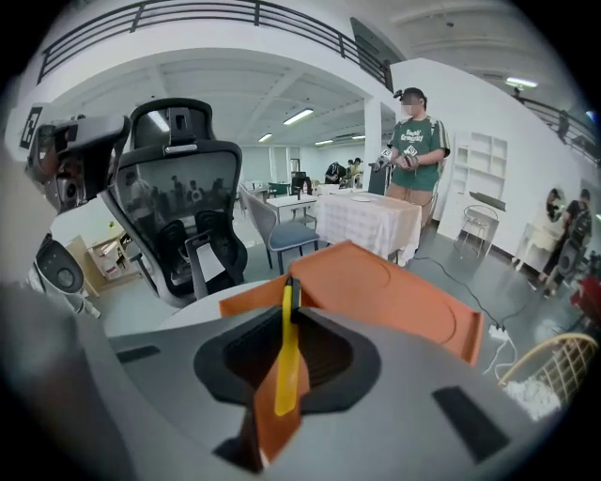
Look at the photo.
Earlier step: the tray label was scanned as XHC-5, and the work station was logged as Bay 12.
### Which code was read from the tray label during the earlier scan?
The code read from the tray label was XHC-5.

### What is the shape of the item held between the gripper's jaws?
It is long and narrow, like a thin strip.

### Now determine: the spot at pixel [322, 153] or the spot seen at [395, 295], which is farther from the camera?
The spot at pixel [322, 153]

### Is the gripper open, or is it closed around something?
Closed around a yellow object.

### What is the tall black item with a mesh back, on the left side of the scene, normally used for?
It is an office chair, which is normally used for sitting at a desk.

